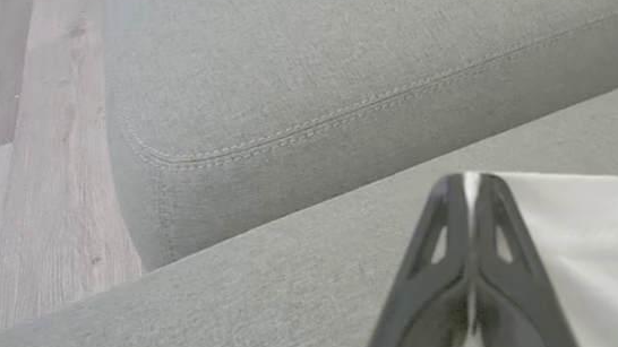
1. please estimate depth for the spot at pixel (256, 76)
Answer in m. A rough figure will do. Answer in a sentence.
That's 0.43 m.
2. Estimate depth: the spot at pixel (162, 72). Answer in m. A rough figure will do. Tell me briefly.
Estimated at 0.47 m.
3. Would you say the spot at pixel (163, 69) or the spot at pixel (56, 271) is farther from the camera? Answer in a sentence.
The spot at pixel (56, 271) is further.
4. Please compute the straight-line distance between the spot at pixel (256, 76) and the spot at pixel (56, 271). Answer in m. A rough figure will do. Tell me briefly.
Straight line: 0.54 m.
